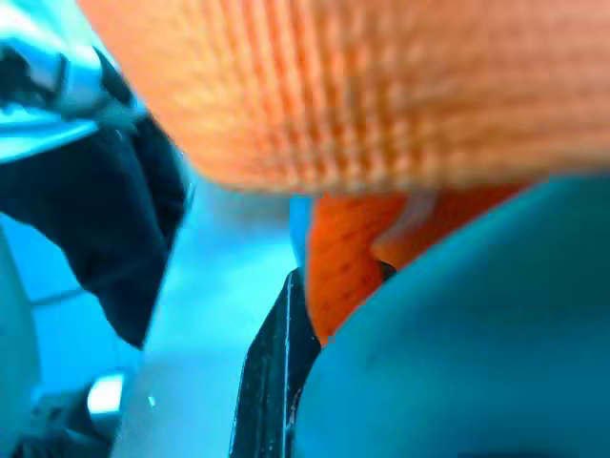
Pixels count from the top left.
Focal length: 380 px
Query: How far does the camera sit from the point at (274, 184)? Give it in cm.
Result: Estimated at 7 cm.
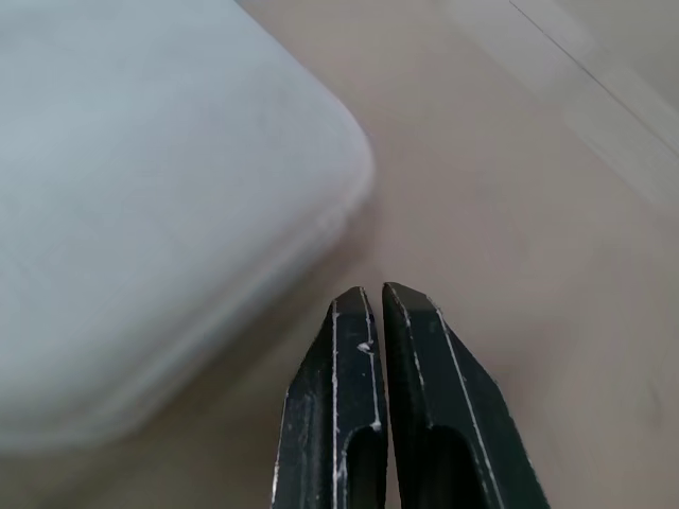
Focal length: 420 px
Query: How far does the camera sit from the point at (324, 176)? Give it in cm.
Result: Estimated at 9 cm.
